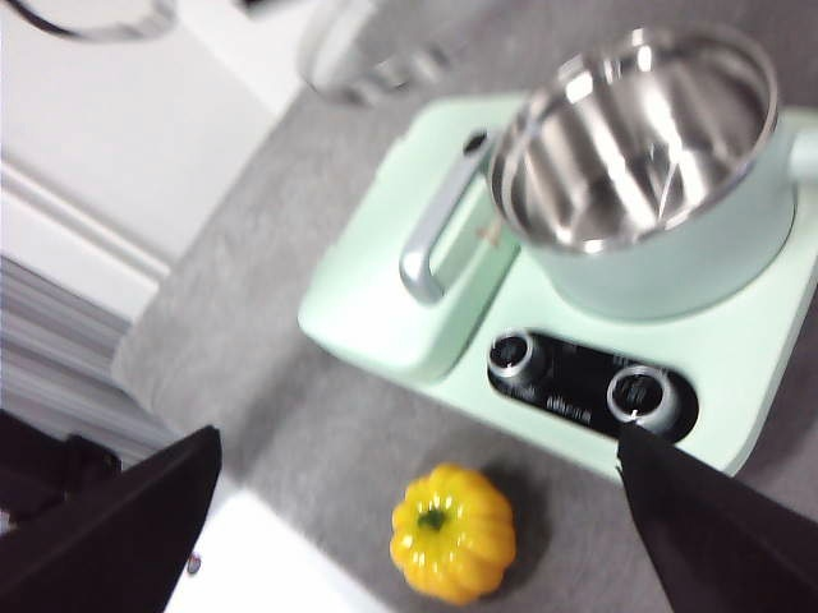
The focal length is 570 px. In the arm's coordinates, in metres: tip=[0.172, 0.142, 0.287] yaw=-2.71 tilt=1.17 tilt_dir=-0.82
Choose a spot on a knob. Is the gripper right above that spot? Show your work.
Knob: pixel (643, 396)
Spot straight below the gripper: below the image
Offset right in the image ≈ 0.005 m
Offset up in the image ≈ 0.104 m
Image right, in the arm's axes = (cos(yaw), sin(yaw)) = (cos(-2.71), sin(-2.71)) = (-0.908, -0.418)
Image up, in the arm's axes = (-sin(yaw), cos(yaw)) = (0.418, -0.908)
Move = offset right × image right + offset up × image up = 0.005 × (-0.908, -0.418) + 0.104 × (0.418, -0.908) = (0.039, -0.097) m
Target = tip + move = (0.172, 0.142) + (0.039, -0.097) = (0.211, 0.045) m
Distance to move = √(0.039² + (-0.097)²) = 0.105 m
Lined up (within 0.02 m)? 0.105 ≥ 0.02, so no
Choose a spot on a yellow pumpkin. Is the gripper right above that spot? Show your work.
Yellow pumpkin: pixel (453, 549)
Spot straight below the gripper: below the image
Offset right in the image ≈ -0.132 m
Offset up in the image ≈ 0.053 m
Image right, in the arm's axes = (cos(yaw), sin(yaw)) = (cos(-2.71), sin(-2.71)) = (-0.908, -0.418)
Image up, in the arm's axes = (-sin(yaw), cos(yaw)) = (0.418, -0.908)
Move = offset right × image right + offset up × image up = -0.132 × (-0.908, -0.418) + 0.053 × (0.418, -0.908) = (0.142, 0.007) m
Target = tip + move = (0.172, 0.142) + (0.142, 0.007) = (0.314, 0.149) m
Distance to move = √(0.142² + 0.007²) = 0.142 m
Lined up (within 0.02 m)? 0.142 ≥ 0.02, so no
